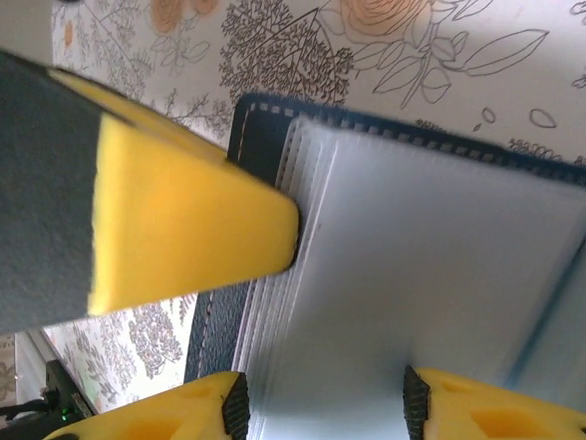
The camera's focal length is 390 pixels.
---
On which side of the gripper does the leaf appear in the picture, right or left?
right
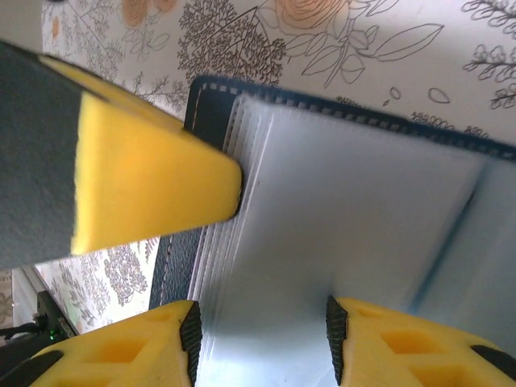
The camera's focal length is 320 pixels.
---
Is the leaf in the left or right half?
right
